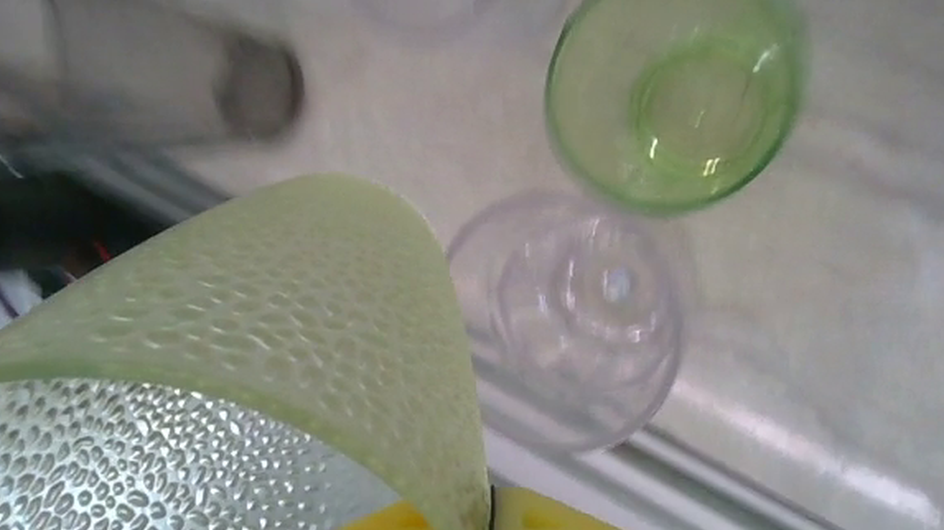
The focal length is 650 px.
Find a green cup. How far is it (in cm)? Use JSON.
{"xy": [676, 83], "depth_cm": 26.1}
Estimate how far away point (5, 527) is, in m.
0.116
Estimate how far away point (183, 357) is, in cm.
6.9
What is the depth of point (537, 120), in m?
0.290
